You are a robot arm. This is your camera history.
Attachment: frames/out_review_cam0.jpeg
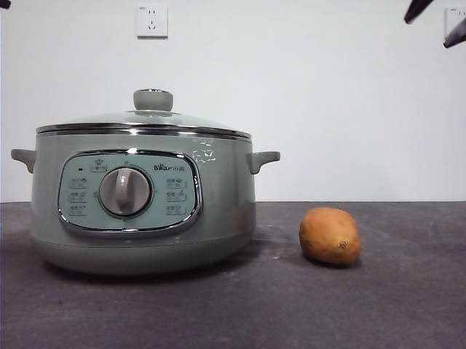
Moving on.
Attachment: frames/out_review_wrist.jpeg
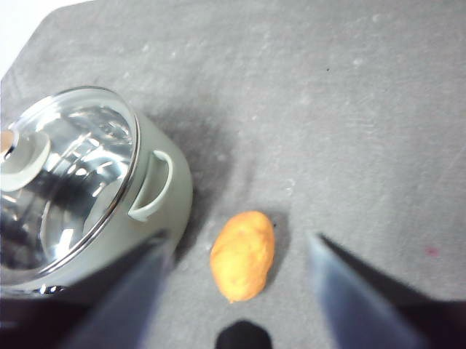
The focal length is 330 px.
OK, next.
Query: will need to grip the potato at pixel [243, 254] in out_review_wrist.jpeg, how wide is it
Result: 67 mm.
